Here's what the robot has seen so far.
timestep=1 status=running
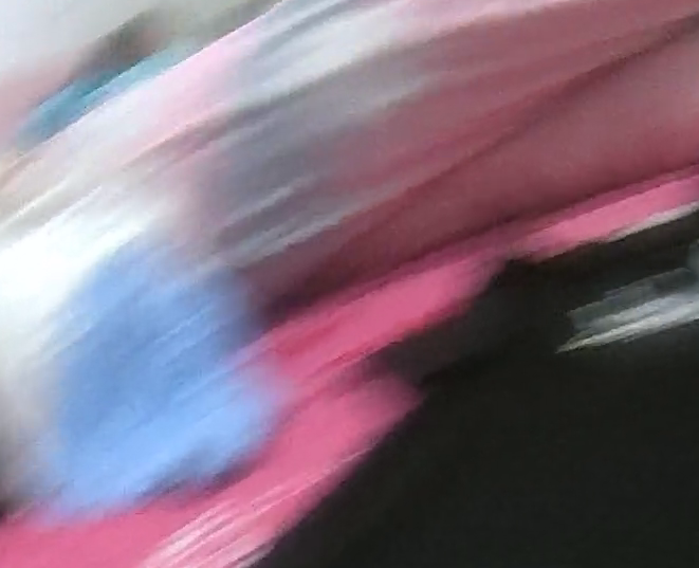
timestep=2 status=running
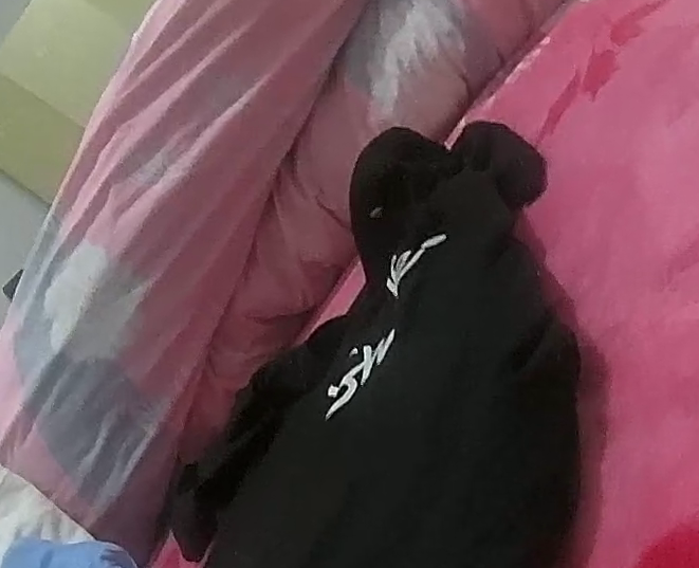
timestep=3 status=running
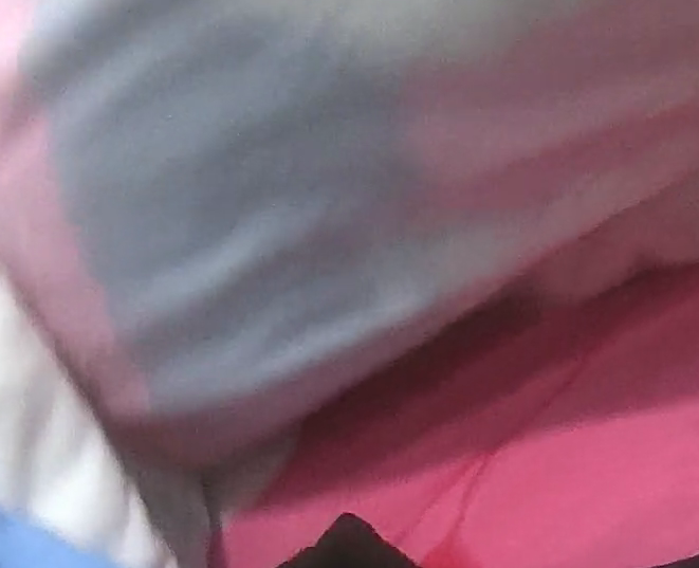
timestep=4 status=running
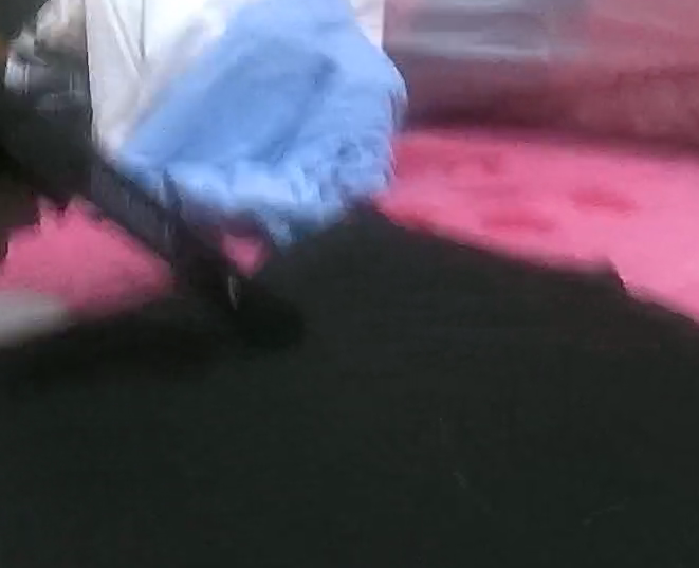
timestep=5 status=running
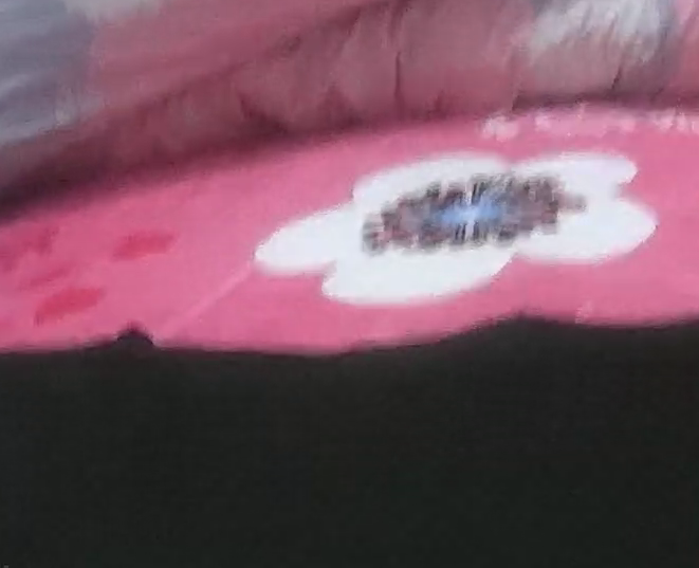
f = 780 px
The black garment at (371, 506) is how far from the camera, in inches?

9.3 inches

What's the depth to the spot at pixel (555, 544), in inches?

8.1 inches

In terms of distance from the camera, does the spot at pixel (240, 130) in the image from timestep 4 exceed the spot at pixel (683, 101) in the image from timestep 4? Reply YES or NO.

NO

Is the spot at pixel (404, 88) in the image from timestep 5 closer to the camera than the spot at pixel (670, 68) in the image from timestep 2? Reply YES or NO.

NO

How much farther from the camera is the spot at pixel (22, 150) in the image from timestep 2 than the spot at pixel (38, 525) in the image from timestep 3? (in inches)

90.3 inches

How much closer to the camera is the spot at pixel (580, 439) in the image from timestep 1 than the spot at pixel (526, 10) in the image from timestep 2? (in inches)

16.9 inches

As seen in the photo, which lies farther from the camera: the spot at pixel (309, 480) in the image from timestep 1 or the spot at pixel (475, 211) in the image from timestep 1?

the spot at pixel (475, 211) in the image from timestep 1

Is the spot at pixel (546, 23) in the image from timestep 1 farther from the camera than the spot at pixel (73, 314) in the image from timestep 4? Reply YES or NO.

YES

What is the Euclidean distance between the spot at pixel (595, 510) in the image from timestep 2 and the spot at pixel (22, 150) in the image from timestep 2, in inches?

106.8 inches

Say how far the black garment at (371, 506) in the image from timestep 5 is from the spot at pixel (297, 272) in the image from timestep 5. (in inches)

9.4 inches

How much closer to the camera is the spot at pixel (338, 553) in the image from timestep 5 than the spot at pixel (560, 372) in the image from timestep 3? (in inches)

3.3 inches

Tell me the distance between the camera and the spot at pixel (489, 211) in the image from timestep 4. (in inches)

19.7 inches

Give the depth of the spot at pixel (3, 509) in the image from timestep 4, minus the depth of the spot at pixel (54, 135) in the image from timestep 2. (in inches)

-90.3 inches

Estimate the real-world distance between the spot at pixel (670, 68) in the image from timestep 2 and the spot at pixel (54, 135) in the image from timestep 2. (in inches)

96.6 inches

